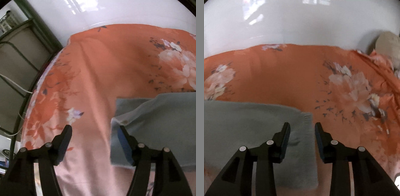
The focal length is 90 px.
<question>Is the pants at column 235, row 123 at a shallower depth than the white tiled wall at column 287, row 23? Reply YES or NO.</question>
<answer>YES</answer>
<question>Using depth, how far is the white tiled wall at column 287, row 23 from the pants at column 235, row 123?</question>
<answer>54.1 cm</answer>
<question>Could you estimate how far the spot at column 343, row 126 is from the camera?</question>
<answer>17.5 cm</answer>
